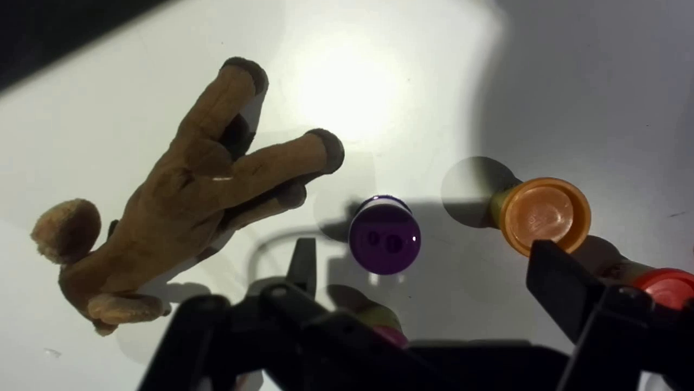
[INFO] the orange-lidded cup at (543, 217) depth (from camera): 22.4 cm
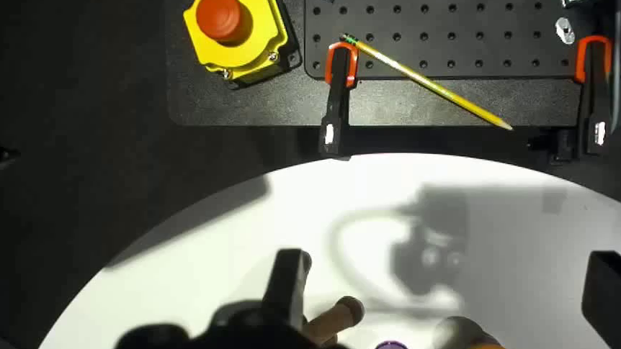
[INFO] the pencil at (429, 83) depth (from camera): 49.9 cm
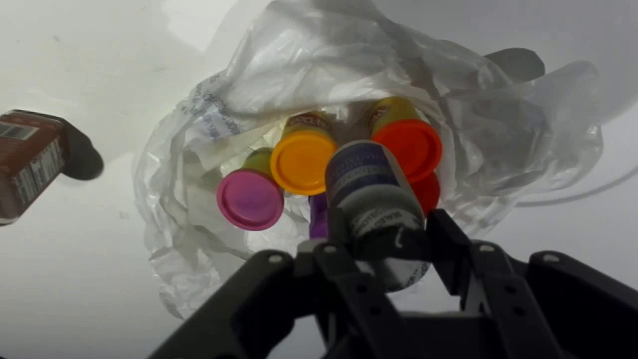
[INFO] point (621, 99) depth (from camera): 28.8 cm
